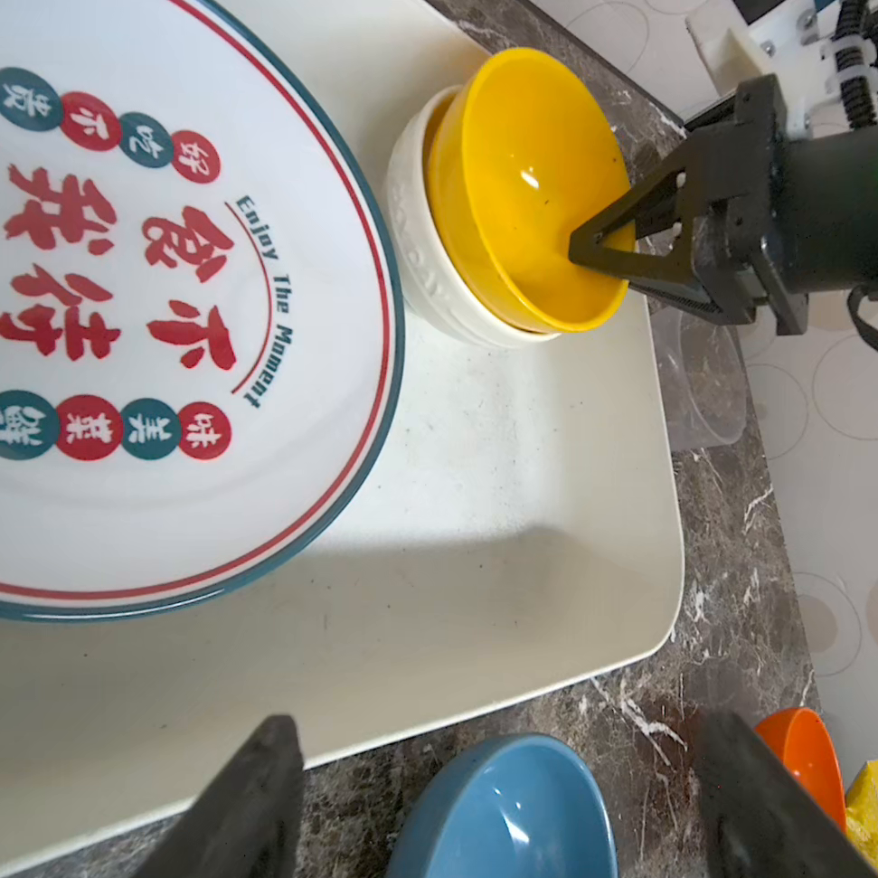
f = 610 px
- After spinning the image a full circle, would the orange bowl seen at (x=792, y=731) lie left or right of centre?
[A] left
[B] right
- [B] right
- Suppose the image is cut down the middle and the two halves trade places. Would the part of the orange bowl seen at (x=792, y=731) then sit in the right-hand half?
[A] no
[B] yes
- [A] no
- Stitching this image onto the right end of a panorama, would the top plate seen at (x=21, y=316) sit nearer the stitch line than the far edge?
[A] no
[B] yes
- [B] yes
